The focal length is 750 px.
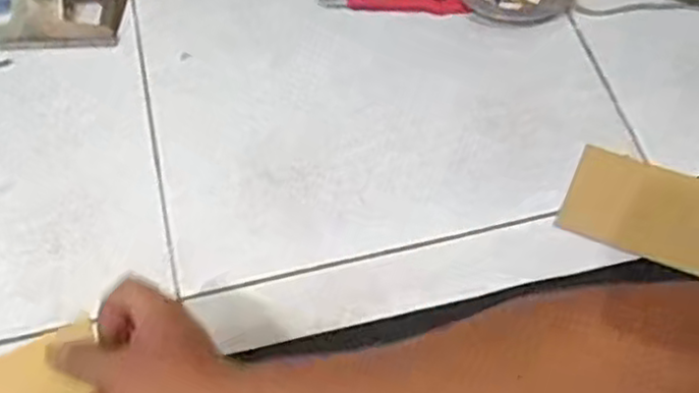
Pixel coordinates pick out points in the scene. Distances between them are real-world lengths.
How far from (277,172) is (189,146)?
8.0cm

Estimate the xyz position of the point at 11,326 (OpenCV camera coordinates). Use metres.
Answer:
(-0.263, 0.102, 0.575)

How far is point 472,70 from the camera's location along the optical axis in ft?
2.27

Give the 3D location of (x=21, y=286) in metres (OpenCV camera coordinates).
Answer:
(-0.261, 0.073, 0.593)

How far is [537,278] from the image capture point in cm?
57.1

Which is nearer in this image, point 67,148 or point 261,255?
point 261,255

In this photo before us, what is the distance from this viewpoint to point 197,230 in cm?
60.8

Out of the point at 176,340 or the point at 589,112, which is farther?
the point at 589,112

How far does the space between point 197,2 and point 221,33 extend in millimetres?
41

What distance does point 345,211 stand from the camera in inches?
24.80

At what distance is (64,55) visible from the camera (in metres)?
0.72

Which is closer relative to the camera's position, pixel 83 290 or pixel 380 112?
pixel 83 290

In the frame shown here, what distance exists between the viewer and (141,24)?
73.5 centimetres

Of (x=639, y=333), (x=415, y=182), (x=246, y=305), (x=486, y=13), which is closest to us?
(x=639, y=333)

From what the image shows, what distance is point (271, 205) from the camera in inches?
24.69

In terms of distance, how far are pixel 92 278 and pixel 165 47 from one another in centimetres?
23.8

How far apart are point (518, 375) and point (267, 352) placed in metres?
0.26

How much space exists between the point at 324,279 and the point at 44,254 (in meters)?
0.23

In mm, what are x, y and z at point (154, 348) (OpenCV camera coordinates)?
(-111, 87, 417)

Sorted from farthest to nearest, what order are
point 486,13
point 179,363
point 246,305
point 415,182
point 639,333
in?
point 486,13 > point 415,182 > point 246,305 > point 179,363 > point 639,333

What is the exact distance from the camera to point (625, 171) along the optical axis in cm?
60.3

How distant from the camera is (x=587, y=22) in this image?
704 mm

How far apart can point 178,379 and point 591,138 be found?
431 mm
